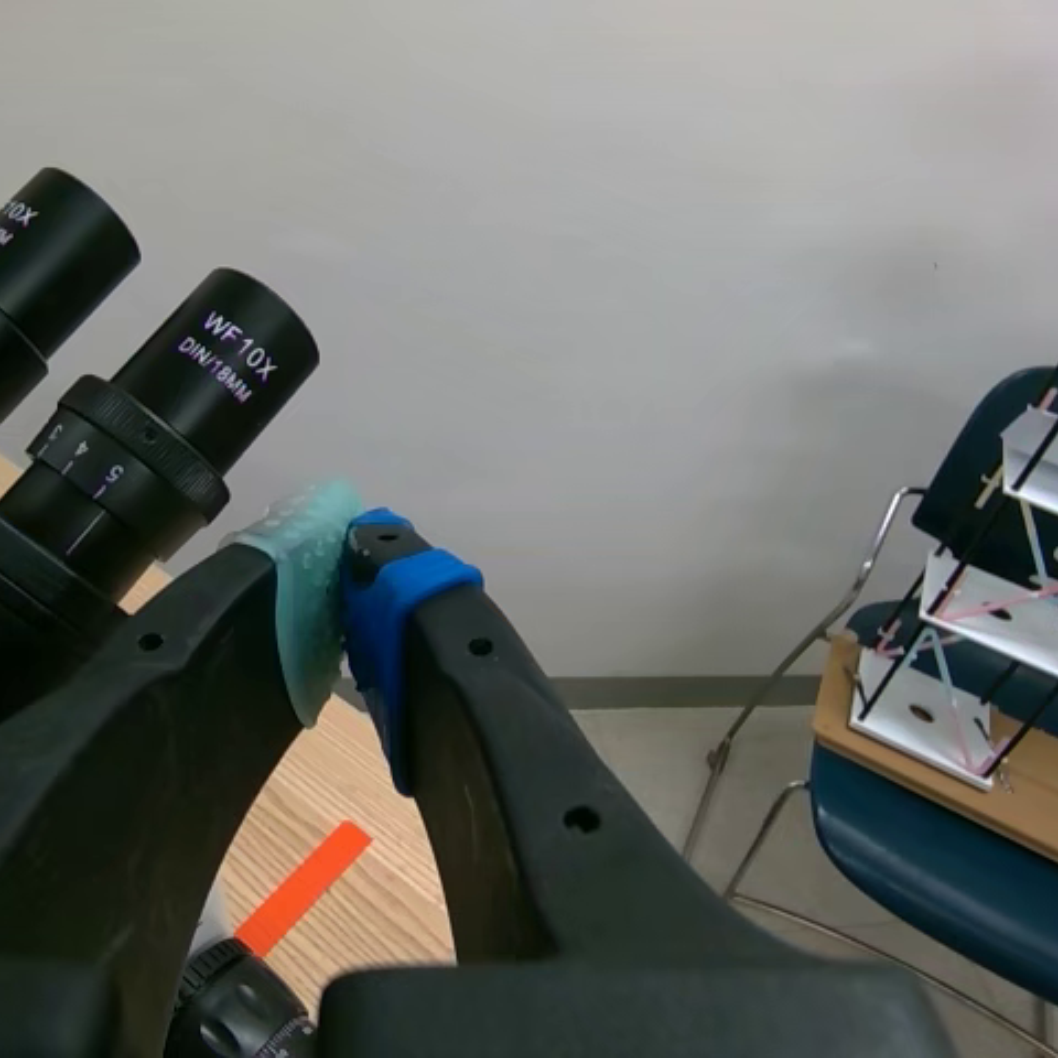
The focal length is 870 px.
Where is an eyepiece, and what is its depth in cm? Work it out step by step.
Pixel: (228, 351)
Edges: (92, 377), (228, 467)
Size in the image = √((228 − 92)² + (467 − 377)²) = 163 px
True size ≈ 2.9 cm
Depth = focal length × true size ÷ size in the image = 870 × 2.9 ÷ 163 = 15.5 cm
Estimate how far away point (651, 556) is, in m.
1.34
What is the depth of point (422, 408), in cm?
113.9
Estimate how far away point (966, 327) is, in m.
1.09
